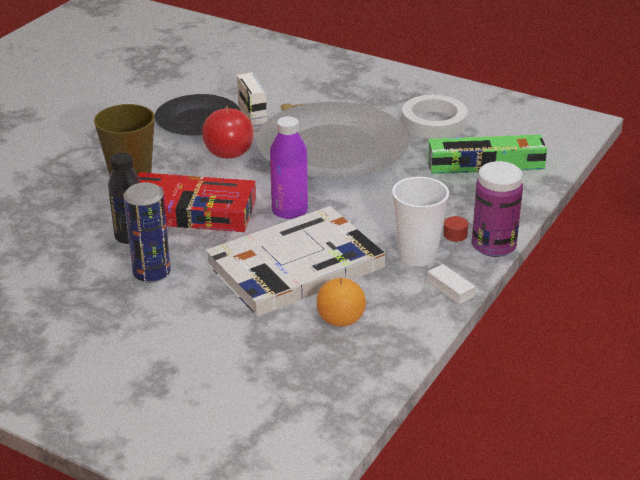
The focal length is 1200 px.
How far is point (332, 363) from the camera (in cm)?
150.3
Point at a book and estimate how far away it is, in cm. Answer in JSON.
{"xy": [294, 259], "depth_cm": 164.5}
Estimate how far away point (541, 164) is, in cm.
187.5
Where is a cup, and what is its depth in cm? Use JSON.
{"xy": [127, 141], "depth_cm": 179.0}
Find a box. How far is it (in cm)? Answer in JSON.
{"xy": [205, 201], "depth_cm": 174.8}
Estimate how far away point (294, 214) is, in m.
1.768
